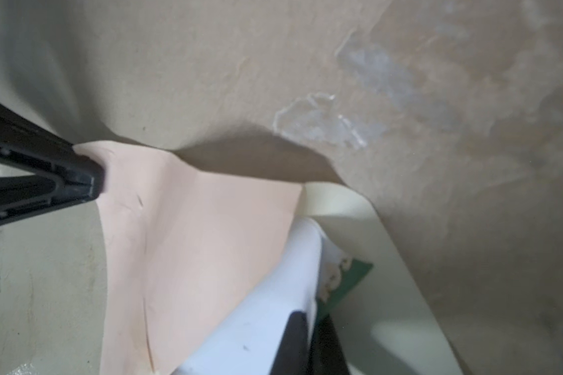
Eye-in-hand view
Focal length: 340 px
to reach the letter at (245, 344) do the jaws go right? Write 1 for yes and 0 for no. -> 0
I'd like to know the vertical offset, gripper frame, from my fingers' line to the letter at (245, 344). (in millimeters) -> 19 mm down in the tool frame.
How far is it, along the gripper's heading, from the fingertips to the letter at (245, 344) (millimeters)? -> Looks like 10 mm.
